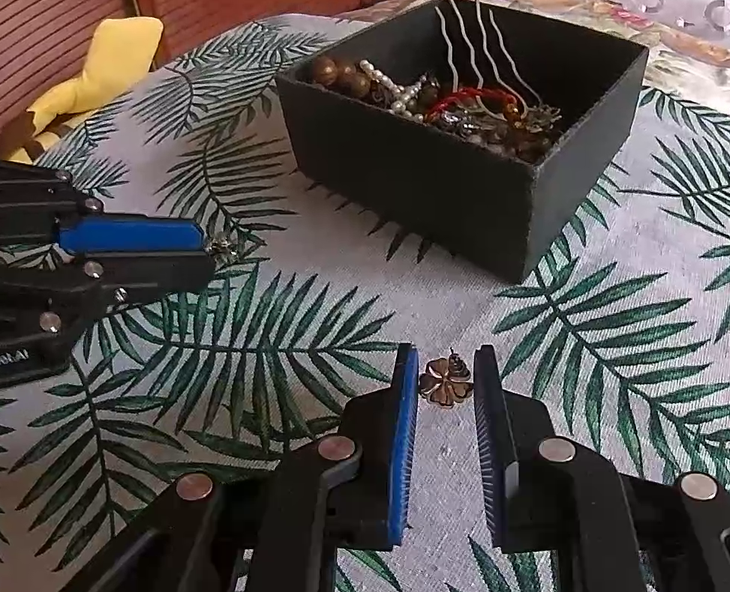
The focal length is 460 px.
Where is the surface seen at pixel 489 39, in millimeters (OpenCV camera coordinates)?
(65, -141, 219)

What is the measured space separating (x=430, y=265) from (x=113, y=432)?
0.469 feet

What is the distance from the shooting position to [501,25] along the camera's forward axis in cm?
21.0

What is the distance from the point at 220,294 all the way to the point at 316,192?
6.8 centimetres

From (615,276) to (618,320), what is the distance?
0.068ft

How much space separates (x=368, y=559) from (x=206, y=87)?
13.14 inches

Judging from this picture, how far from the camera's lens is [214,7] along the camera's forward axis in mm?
834

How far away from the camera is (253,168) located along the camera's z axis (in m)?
0.239

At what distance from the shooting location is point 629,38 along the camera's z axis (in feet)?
2.914

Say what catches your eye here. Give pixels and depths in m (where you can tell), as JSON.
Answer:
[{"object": "yellow plush", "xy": [103, 56], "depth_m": 0.498}, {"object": "small bronze flower charm", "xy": [446, 384]}, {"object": "black box", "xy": [419, 191], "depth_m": 0.167}]

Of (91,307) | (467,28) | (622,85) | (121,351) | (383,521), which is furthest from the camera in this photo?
(467,28)

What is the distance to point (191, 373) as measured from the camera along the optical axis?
0.547ft

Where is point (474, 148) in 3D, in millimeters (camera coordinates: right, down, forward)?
(33, -45, 132)

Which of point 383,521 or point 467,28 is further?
point 467,28

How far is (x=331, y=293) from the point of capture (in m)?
0.179

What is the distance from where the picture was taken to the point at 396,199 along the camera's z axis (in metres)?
0.182

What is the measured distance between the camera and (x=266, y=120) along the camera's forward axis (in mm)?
269

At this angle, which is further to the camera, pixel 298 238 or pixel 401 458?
pixel 298 238
